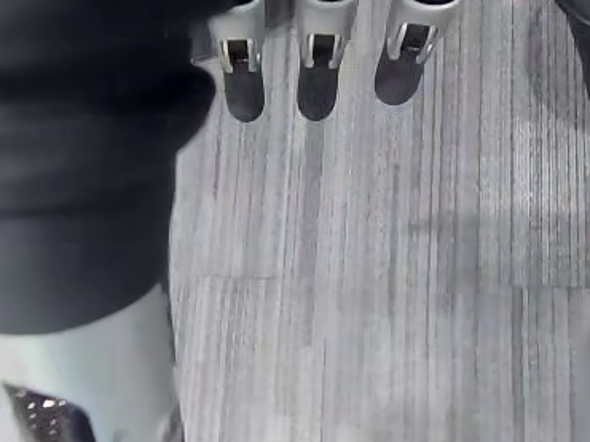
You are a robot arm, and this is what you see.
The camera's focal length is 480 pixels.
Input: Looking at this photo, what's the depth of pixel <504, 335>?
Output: It's about 55.3 centimeters away.
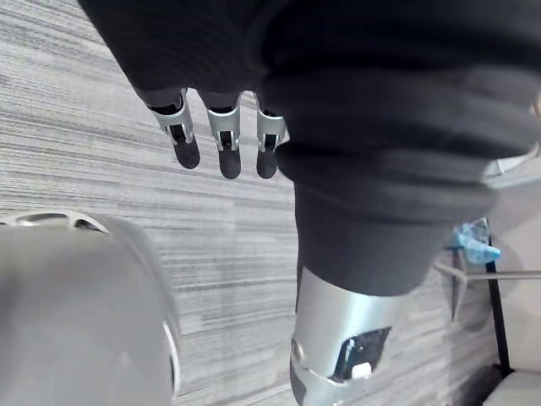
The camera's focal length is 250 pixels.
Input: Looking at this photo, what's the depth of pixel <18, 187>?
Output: It's about 45.4 centimeters away.
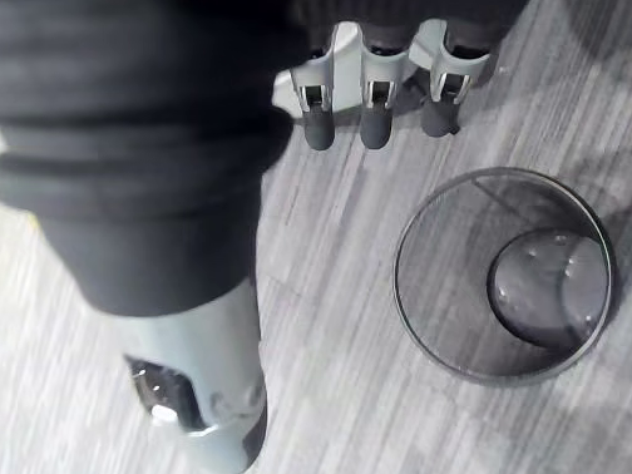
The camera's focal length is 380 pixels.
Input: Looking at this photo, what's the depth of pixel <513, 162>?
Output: It's about 59.6 centimeters away.
